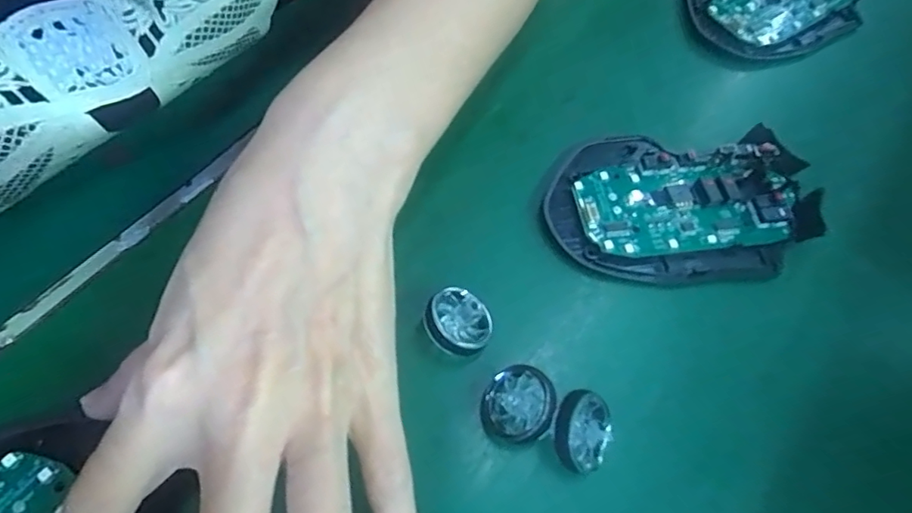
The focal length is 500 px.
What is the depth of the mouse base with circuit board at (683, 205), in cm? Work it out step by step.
Edges: (543, 221), (822, 194)
Real size ≈ 12.2 cm
Size in the image = √((822 - 543)² + (221 - 194)²) = 280 px
Depth = focal length · real size / size in the image = 500 · 12.2 / 280 = 21.8 cm
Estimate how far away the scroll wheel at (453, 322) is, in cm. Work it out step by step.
Edges: (422, 322), (492, 322)
Real size ≈ 2.6 cm
Size in the image = 492 - 422 = 70 px
Depth = focal length · real size / size in the image = 500 · 2.6 / 70 = 18.6 cm
